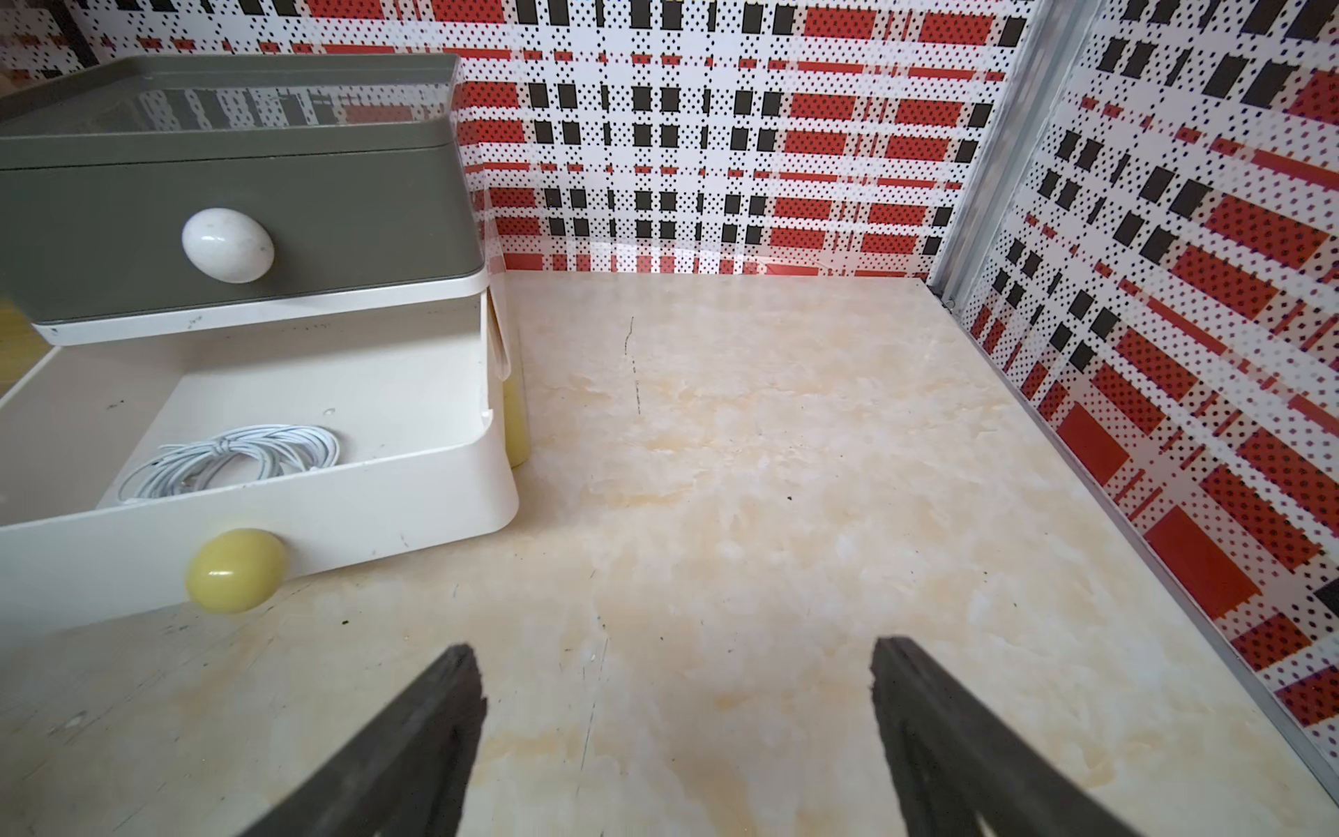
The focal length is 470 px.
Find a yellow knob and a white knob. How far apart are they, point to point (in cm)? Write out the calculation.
Yellow knob: pixel (239, 568), depth ≈ 17.4 cm
White knob: pixel (225, 242), depth ≈ 19.6 cm
Difference in the image plane ≈ 12.3 cm
Depth difference = 19.6 - 17.4 = 2.2 cm
Total distance = sqrt(difference in the image plane^2 + depth difference^2) = sqrt(12.3^2 + 2.2^2) = 12.5 cm
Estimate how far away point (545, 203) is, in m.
0.57
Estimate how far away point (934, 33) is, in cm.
46.7
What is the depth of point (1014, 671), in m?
0.26
